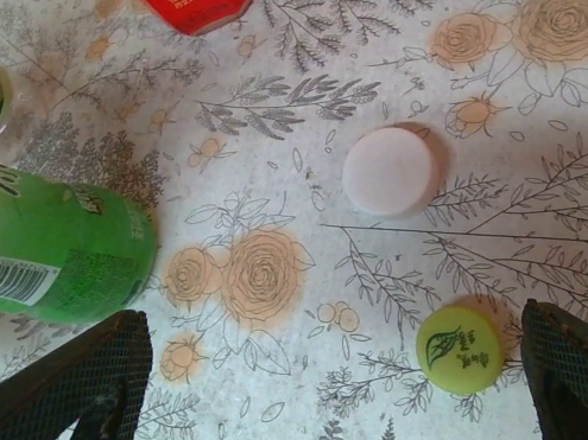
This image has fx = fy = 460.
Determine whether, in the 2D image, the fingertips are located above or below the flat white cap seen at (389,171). Below
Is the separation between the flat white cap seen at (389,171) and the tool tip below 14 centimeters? Yes
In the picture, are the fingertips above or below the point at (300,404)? Above
